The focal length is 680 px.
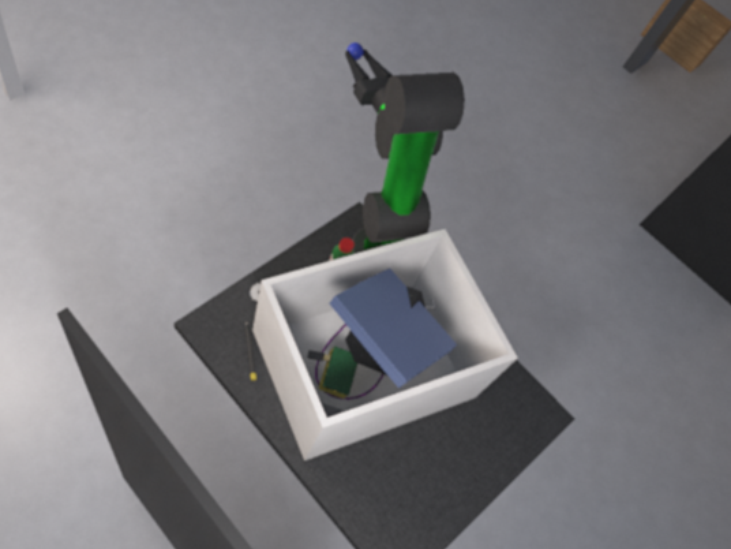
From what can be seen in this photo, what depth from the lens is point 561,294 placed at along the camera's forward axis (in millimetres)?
2769

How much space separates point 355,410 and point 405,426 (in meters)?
0.273

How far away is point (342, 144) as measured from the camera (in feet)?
9.571

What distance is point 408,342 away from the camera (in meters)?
1.278

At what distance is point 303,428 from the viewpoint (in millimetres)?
1264

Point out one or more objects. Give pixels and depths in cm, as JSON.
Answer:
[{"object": "sponge", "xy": [338, 373], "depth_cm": 137.8}, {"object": "box", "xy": [393, 327], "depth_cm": 128.3}]

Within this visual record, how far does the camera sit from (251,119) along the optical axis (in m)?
2.878

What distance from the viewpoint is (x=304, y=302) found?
139.6cm

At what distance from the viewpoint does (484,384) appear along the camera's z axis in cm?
139.1

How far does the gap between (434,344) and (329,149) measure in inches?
68.34

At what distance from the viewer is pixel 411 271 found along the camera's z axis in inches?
58.82

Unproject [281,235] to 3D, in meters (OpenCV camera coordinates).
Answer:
(-0.326, -0.151, 2.620)

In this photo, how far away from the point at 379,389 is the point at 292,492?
883mm

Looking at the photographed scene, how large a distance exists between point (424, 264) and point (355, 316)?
299 millimetres

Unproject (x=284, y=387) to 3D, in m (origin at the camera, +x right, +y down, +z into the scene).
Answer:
(-0.159, 0.221, 1.316)
